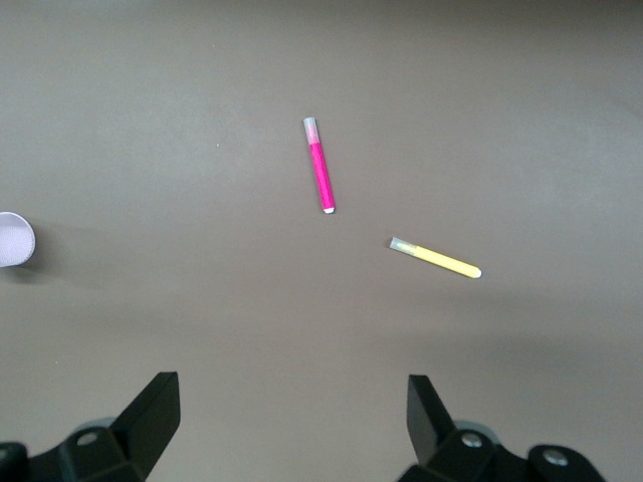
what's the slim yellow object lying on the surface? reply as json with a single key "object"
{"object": "marker pen"}
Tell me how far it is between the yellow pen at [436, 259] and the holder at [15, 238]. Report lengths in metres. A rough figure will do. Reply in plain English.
Straight-line distance, the yellow pen at [436, 259] to the holder at [15, 238]: 0.60 m.
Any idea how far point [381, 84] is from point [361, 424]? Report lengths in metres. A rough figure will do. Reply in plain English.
The distance from point [381, 84] to point [361, 424] is 0.50 m.
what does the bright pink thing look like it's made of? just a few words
plastic, by the look of it
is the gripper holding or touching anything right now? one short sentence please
no, the gripper is open and isn't holding or touching any object.
